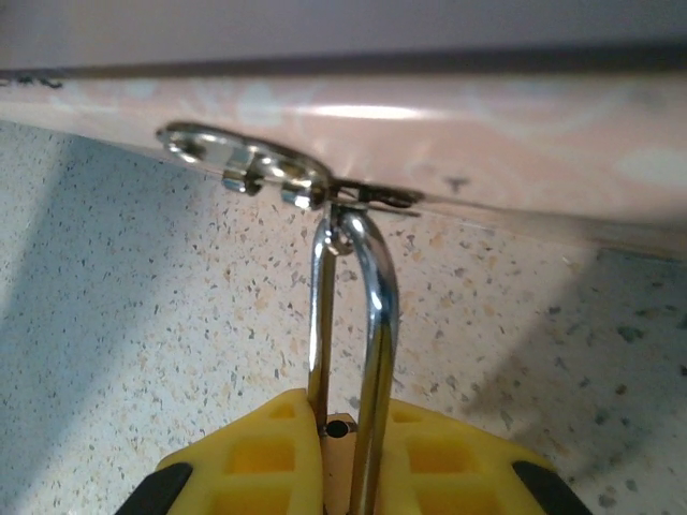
Where along the depth axis is the padlock near x=378, y=310, counting from the camera, in meters? Number only.
Answer: 0.061
Say the depth of the silvery shackle near x=371, y=267. Report lengths in meters. Number only.
Answer: 0.062
I want to know how far the table near x=162, y=323 is from the camera. Report lengths in meters. Number only.
Answer: 0.177
Say whether the point at x=48, y=223 sits closer to the lens than the point at x=453, y=443 does. Yes or no?
Answer: No.
